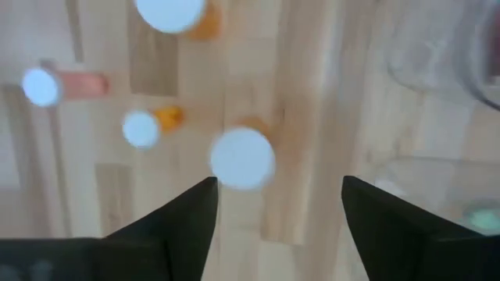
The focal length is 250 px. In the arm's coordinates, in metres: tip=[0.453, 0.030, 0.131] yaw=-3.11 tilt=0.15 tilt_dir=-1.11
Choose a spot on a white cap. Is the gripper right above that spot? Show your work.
White cap: at (242, 155)
Going straight down, the gripper lands at: (272, 147)
Error right in the picture ≈ -0.021 m
Error up in the picture ≈ -0.006 m
Picture right, in the arm's axes = (cos(yaw), sin(yaw)) = (cos(-3.11), sin(-3.11)) = (-1.000, -0.032)
Picture up, in the arm's axes = (-sin(yaw), cos(yaw)) = (0.032, -1.000)
Move = error right × picture right + error up × picture up = -0.021 × (-1.000, -0.032) + (-0.006) × (0.032, -1.000) = (0.021, 0.007) m
Goal = tip + move = (0.453, 0.030) + (0.021, 0.007) = (0.474, 0.037) m
Length of the move = √(0.021² + 0.007²) = 0.022 m
Lined up (within 0.02 m)? 0.022 ≥ 0.02, so no
